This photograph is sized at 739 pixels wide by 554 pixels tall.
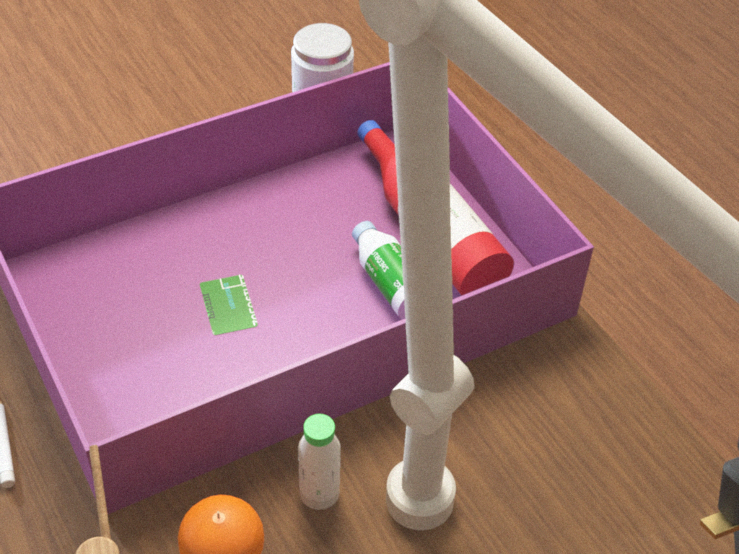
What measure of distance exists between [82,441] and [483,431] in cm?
43.7

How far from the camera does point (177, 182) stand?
4.904 ft

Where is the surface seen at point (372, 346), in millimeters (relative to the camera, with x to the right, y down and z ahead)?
(3, 74, 1241)

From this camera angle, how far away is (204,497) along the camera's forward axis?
1228mm

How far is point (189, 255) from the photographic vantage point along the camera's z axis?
145.7cm

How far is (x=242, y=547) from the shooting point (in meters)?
1.119

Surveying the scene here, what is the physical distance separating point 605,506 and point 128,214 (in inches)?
27.29

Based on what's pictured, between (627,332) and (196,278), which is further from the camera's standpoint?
(627,332)

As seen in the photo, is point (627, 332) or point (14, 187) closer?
point (14, 187)

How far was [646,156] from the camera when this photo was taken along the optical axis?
787 mm

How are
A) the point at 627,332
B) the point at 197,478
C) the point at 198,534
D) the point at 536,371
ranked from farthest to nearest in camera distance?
1. the point at 627,332
2. the point at 536,371
3. the point at 197,478
4. the point at 198,534

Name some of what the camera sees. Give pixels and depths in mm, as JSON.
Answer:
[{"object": "card", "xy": [228, 304], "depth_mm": 1404}]

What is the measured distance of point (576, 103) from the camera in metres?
0.784

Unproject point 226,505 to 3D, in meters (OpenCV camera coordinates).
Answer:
(-0.139, 0.222, 1.136)

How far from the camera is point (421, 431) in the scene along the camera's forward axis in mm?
1085

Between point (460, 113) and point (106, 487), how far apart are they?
65.1 centimetres

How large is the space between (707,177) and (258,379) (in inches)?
71.53

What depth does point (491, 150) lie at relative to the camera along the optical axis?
4.768 ft
